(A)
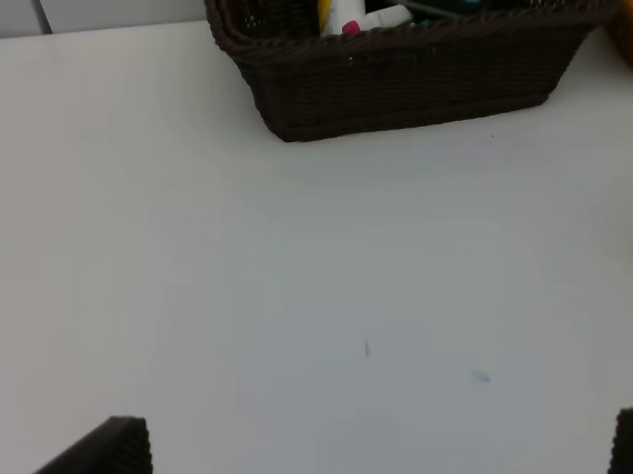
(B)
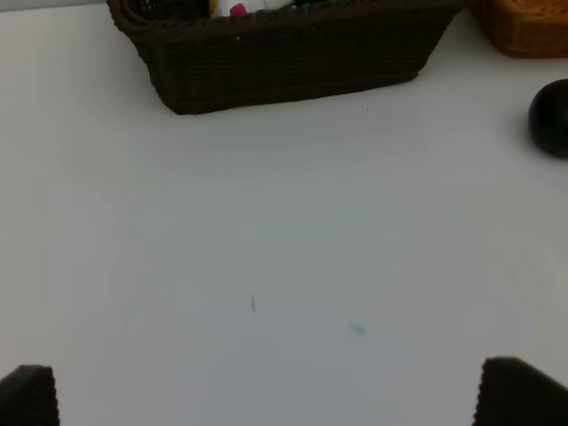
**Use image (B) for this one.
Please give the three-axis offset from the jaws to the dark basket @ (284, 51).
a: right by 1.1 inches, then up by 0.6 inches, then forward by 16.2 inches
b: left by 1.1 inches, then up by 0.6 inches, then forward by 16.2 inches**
a

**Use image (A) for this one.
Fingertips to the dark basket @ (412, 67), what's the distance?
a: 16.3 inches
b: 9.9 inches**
a

